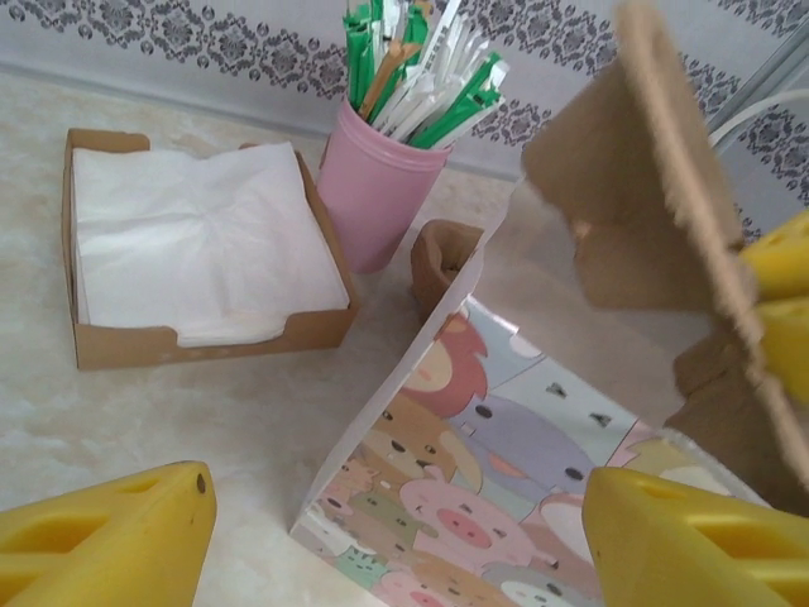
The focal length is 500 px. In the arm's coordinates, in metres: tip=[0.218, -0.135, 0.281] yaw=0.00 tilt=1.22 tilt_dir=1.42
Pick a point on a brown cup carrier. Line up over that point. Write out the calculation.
Brown cup carrier: pixel (625, 161)
Going straight down, the gripper lands: below the image
Error right in the image ≈ 0.045 m
Error up in the image ≈ 0.078 m
Image right, in the arm's axes = (cos(yaw), sin(yaw)) = (cos(0.00), sin(0.00)) = (1.000, 0.000)
Image up, in the arm's axes = (-sin(yaw), cos(yaw)) = (0.000, 1.000)
Move = error right × image right + error up × image up = 0.045 × (1.000, 0.000) + 0.078 × (0.000, 1.000) = (0.045, 0.078) m
Target = tip + move = (0.218, -0.135) + (0.045, 0.078) = (0.263, -0.057) m
Distance to move = √(0.045² + 0.078²) = 0.090 m
Lined up already (within 0.02 m)? 0.090 ≥ 0.02, so no
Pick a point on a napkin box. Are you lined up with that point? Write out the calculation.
Napkin box: pixel (103, 347)
Going straight down, the gripper lands: below the image
Error right in the image ≈ -0.119 m
Error up in the image ≈ 0.166 m
Image right, in the arm's axes = (cos(yaw), sin(yaw)) = (cos(0.00), sin(0.00)) = (1.000, 0.000)
Image up, in the arm's axes = (-sin(yaw), cos(yaw)) = (0.000, 1.000)
Move = error right × image right + error up × image up = -0.119 × (1.000, 0.000) + 0.166 × (0.000, 1.000) = (-0.119, 0.166) m
Target = tip + move = (0.218, -0.135) + (-0.119, 0.166) = (0.099, 0.031) m
Distance to move = √((-0.119)² + 0.166²) = 0.204 m
Lined up (within 0.02 m)? 0.204 ≥ 0.02, so no
